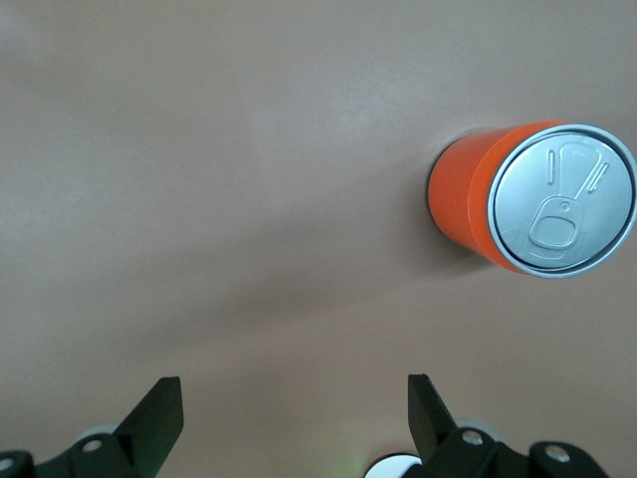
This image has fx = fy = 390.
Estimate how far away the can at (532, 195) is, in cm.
42.4
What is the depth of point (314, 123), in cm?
58.5
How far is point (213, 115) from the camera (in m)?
0.583
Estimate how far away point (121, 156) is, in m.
0.596
